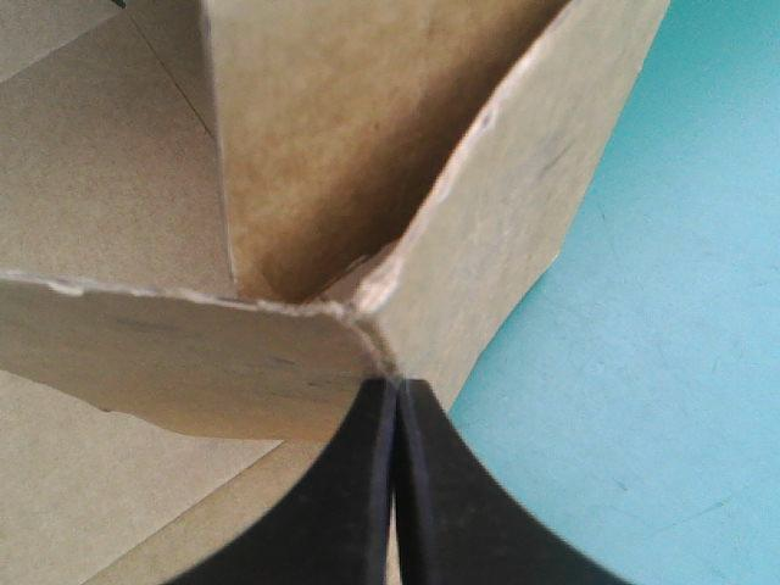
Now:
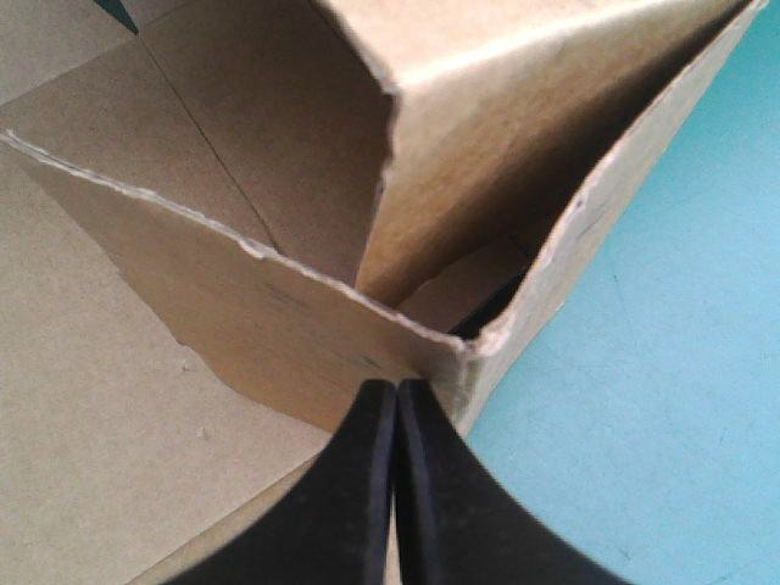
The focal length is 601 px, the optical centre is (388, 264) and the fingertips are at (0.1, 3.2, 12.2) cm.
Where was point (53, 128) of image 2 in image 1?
[44, 107]
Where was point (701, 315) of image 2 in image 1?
[690, 247]
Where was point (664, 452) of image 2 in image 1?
[657, 385]
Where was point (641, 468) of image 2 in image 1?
[635, 402]
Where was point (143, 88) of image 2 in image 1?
[131, 62]
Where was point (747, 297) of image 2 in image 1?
[737, 226]
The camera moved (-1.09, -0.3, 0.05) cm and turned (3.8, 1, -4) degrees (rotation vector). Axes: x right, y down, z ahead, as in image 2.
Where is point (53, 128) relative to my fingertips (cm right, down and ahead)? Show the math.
Match in image 1: (44, 107)
Lens distortion: small
Corrected for the turn = (44, 107) rotated by (-3.8, -1, 4) degrees = (46, 124)
Shift in x = 46 − 53 = -7 px, too small to triangulate
Estimated depth ≈ 30.6 cm
Right of the camera ≈ -16.9 cm
Down from the camera ≈ -6.8 cm
From the fingertips = (right, down, depth) − fingertips = (-16.9, -6.8, 30.6) − (0.1, 3.2, 12.2) = (-17.0, -10.0, 18.4) cm
Would closing now pinch that exact spot? no
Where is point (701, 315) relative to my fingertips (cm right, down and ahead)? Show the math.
Match in image 1: (690, 247)
Lens distortion: small
Corrected for the turn = (690, 247) rotated by (-3.8, -1, 4) degrees = (676, 307)
Shift in x = 676 − 701 = -25 px
Pixels from centre = 676 − 388 = 288 px
Depth = (focal length × move right − pixels from centre × move ahead) / shift = (601 × (-1.09) − 288 × 0.05) / (-25) = (-655.09 − 14.4) / (-25) = -669.49 / (-25) = 26.8 cm
Right of the camera ≈ 13.8 cm
Down from the camera ≈ 2.2 cm
From the fingertips = (right, down, depth) − fingertips = (13.8, 2.2, 26.8) − (0.1, 3.2, 12.2) = (13.7, -1.0, 14.6) cm
Would closing now pinch that exact spot? no
